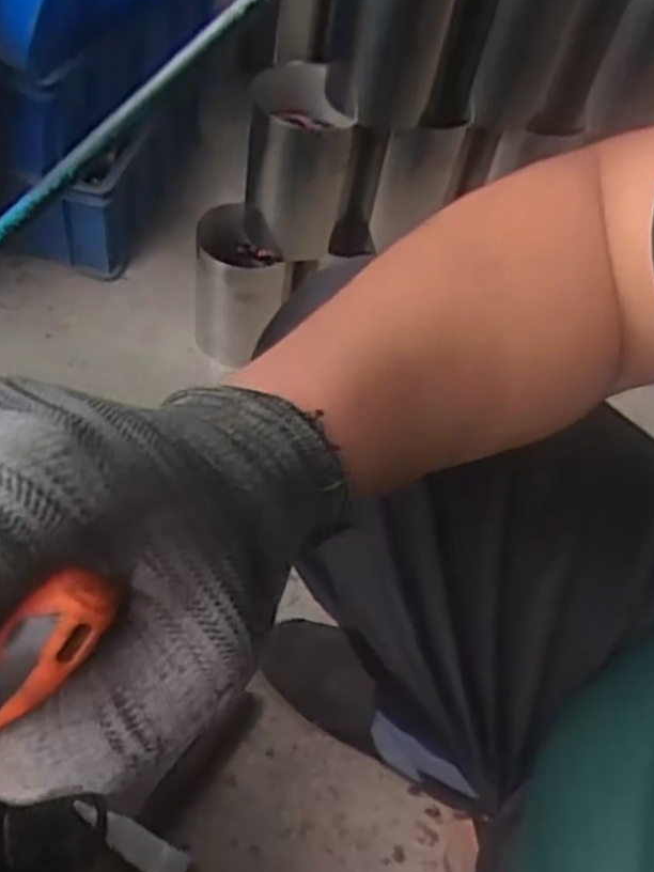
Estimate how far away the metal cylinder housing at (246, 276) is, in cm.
102.4
